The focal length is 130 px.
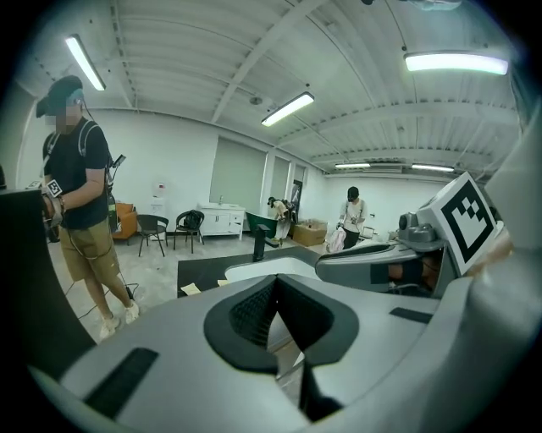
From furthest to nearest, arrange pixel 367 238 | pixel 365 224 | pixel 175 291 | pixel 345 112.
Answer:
pixel 365 224 > pixel 367 238 > pixel 345 112 > pixel 175 291

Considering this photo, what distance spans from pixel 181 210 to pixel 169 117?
2127 mm

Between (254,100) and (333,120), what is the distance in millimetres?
1642

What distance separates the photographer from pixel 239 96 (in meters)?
1.815

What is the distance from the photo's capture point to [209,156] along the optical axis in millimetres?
2730

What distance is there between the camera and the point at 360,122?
5.725 ft

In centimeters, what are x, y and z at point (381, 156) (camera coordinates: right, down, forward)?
(299.9, -161.1, 272.7)

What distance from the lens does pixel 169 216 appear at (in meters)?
2.367

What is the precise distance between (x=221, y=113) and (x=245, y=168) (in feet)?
5.050

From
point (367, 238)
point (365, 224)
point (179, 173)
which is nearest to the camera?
point (179, 173)

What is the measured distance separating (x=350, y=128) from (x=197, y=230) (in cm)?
387.6

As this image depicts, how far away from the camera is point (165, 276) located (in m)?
1.247

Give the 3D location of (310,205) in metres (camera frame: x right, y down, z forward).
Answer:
(1.539, -0.370, 5.154)

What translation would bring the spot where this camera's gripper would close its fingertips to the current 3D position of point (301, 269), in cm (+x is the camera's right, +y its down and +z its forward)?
(14.9, 26.0, 56.8)

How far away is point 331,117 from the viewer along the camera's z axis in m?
2.137

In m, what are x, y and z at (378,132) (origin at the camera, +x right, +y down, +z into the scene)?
(2.354, -1.839, 2.086)

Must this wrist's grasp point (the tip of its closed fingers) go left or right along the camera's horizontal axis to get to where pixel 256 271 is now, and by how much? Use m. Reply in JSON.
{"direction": "left", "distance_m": 0.090}

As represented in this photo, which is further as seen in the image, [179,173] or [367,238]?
[367,238]

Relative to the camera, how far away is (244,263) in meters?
0.609

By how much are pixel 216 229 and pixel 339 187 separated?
4.900 m

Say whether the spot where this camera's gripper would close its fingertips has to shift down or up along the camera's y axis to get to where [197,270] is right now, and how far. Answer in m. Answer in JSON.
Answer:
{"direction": "down", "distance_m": 0.185}

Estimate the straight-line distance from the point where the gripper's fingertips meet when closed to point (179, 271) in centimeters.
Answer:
52.7

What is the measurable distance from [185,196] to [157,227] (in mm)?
1175

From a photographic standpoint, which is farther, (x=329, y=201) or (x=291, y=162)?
(x=329, y=201)

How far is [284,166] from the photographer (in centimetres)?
428.3

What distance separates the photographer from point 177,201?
244.1cm
